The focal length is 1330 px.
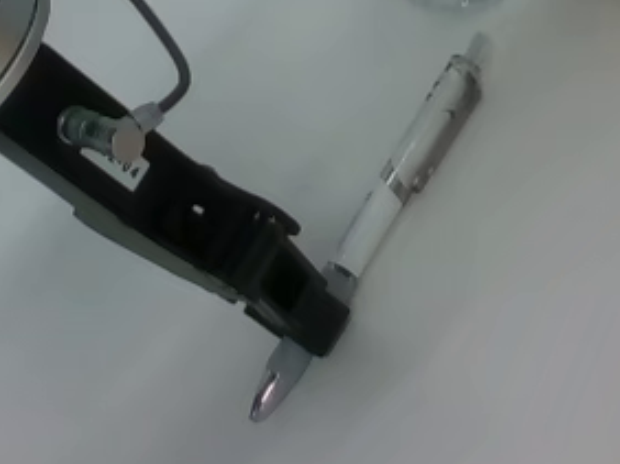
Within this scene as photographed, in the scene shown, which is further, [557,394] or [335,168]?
[335,168]

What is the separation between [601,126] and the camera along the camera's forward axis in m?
0.41

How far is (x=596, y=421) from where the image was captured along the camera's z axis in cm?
35.9

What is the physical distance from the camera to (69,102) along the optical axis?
34.0 cm

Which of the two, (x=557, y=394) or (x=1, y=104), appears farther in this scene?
(x=557, y=394)

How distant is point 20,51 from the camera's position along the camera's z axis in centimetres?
31.7

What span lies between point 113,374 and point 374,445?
126 millimetres

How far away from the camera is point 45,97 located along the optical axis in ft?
1.10

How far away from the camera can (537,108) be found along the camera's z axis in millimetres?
428

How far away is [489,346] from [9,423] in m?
0.20

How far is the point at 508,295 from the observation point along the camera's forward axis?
15.63 inches

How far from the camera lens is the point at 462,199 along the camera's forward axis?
0.43m

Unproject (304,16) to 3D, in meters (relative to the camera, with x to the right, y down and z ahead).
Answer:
(-0.002, -0.087, 0.531)

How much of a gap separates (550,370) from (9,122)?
0.530 feet

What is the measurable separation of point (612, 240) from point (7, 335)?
10.25 inches

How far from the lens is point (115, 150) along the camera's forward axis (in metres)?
0.34

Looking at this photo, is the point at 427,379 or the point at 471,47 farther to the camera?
the point at 471,47

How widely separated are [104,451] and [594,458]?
18.3cm

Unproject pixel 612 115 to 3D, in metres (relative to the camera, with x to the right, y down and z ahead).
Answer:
(0.091, -0.036, 0.409)

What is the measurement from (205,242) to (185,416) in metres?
0.10

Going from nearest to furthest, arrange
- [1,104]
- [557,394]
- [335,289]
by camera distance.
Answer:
1. [1,104]
2. [557,394]
3. [335,289]

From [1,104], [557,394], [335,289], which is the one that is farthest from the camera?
[335,289]

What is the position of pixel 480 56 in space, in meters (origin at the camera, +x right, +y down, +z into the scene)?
(0.058, -0.060, 0.458)
